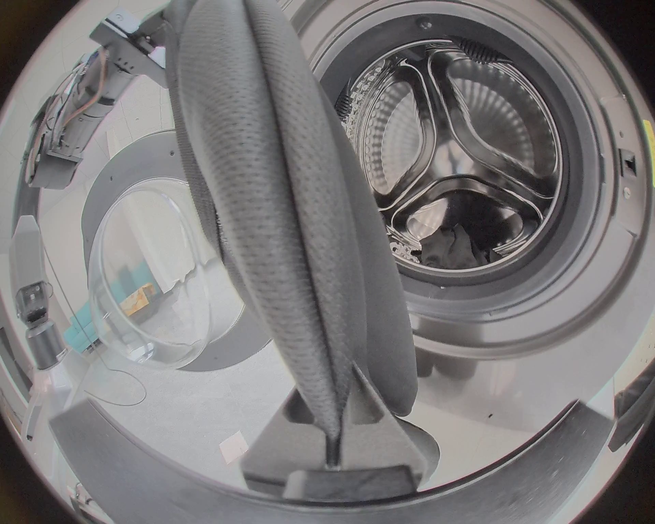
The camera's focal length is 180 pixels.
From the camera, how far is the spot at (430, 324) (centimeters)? Roughly 20 centimeters
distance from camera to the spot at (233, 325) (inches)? Roughly 11 inches
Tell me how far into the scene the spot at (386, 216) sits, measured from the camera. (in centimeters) Roughly 49 centimeters
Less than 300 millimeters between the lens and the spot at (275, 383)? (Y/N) N
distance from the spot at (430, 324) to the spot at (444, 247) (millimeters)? Roughly 145 millimeters
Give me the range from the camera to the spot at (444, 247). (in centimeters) Roughly 27 centimeters
